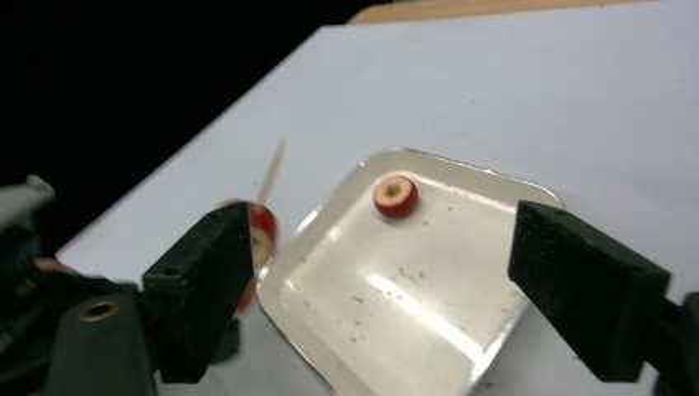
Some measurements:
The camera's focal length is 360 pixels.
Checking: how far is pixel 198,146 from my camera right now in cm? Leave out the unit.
49.9
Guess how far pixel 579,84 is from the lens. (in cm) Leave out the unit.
25.5
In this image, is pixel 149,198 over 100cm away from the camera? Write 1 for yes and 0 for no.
0
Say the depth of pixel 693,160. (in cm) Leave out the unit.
18.5
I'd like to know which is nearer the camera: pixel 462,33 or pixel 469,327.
pixel 469,327
